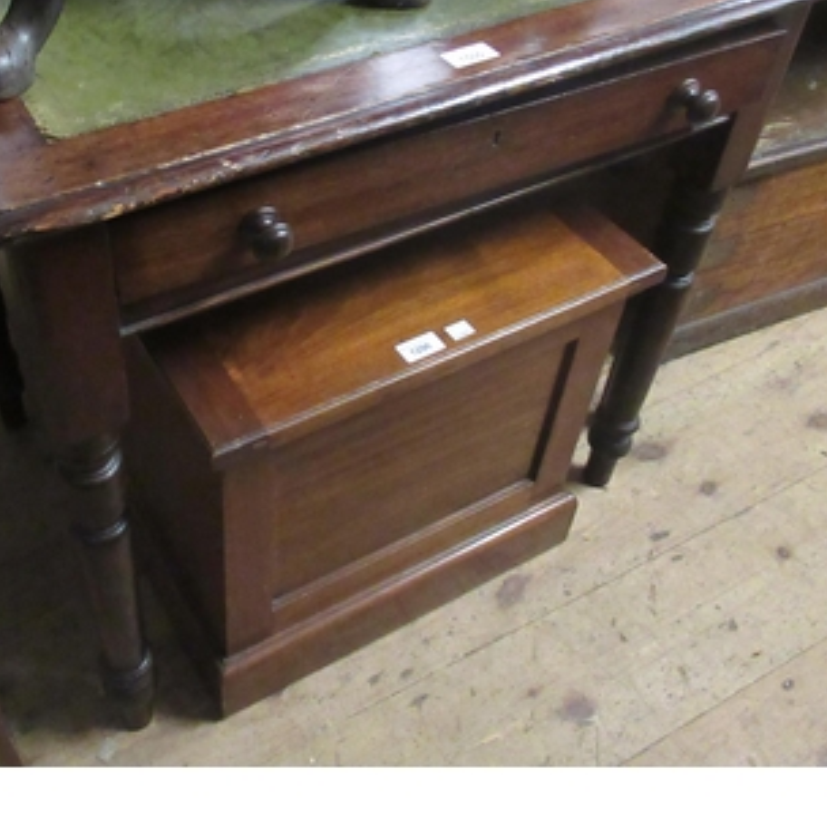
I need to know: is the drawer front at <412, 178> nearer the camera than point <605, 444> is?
yes
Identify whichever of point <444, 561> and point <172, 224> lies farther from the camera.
point <444, 561>
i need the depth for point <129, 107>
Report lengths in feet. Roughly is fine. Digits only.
4
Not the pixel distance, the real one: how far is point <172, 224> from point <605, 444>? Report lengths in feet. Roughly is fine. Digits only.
3
